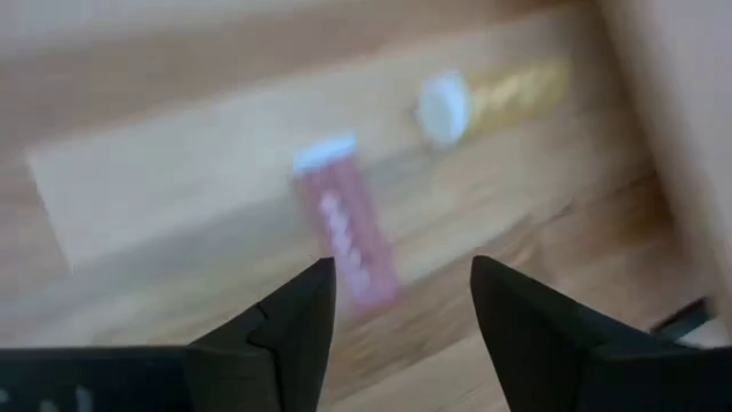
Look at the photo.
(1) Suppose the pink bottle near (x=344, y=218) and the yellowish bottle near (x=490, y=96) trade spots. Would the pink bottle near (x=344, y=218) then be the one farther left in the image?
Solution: no
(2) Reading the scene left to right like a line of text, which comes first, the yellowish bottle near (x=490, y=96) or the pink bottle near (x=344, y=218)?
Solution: the pink bottle
